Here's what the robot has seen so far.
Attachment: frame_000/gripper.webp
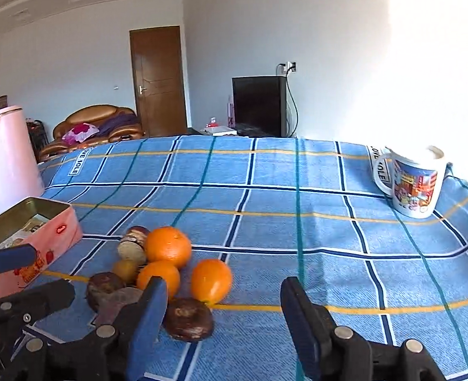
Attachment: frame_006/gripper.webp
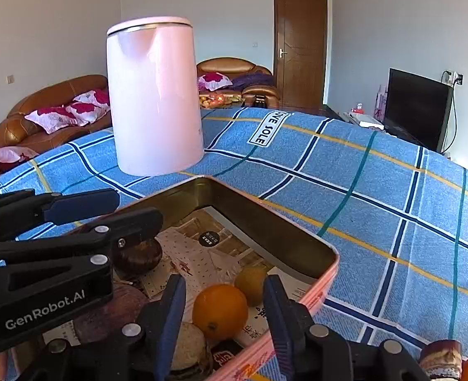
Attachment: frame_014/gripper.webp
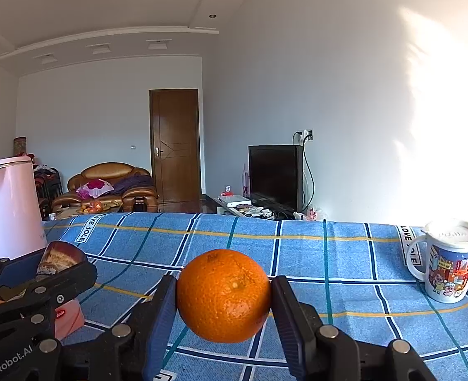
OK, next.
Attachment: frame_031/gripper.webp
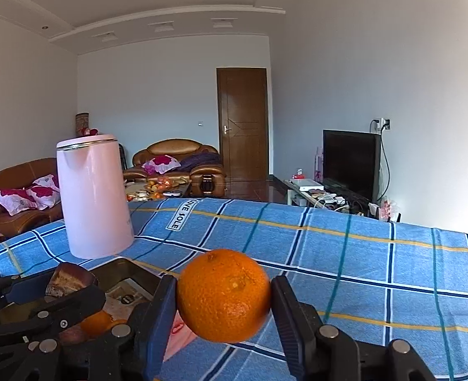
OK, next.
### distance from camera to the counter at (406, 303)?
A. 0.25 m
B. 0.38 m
A

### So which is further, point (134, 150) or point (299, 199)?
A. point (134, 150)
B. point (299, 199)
A

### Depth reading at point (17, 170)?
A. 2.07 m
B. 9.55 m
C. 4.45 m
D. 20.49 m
A

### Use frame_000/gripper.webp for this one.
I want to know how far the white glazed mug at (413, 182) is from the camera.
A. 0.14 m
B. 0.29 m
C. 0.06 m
B

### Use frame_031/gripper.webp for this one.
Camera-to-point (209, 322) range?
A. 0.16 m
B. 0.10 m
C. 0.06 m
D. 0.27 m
B

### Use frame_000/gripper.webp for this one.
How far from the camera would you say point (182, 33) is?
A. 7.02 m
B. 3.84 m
B

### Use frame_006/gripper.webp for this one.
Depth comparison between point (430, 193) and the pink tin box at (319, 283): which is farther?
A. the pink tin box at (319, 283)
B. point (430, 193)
B

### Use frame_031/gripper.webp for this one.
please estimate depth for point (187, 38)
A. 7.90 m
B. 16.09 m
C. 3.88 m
C

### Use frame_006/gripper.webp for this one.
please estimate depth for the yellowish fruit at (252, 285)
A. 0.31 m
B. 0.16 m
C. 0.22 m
B

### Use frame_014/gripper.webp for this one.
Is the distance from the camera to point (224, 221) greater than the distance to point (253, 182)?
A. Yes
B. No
B

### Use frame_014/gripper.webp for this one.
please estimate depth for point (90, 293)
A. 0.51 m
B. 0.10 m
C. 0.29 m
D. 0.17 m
C

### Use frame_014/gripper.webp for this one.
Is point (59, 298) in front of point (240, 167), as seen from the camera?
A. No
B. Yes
B

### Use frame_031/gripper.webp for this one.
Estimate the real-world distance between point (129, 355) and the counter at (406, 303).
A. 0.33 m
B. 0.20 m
A

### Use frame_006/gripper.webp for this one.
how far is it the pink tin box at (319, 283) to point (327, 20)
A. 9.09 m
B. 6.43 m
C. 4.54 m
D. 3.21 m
C

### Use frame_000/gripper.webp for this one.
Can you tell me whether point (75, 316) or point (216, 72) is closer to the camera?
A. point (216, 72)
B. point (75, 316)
B

